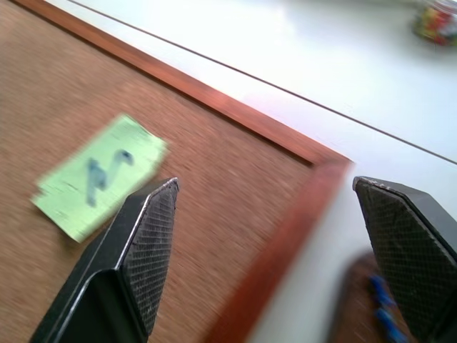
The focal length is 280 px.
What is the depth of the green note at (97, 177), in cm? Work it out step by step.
True size ≈ 7.7 cm
Edges: (51, 219), (149, 132)
Apparent size = sqrt((149 - 51)^2 + (219 - 132)^2) = 131 px
Distance = focal length * true size / apparent size = 280 * 7.7 / 131 = 16.5 cm
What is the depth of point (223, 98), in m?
0.207
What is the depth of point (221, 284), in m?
0.137
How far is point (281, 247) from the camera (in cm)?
14.7
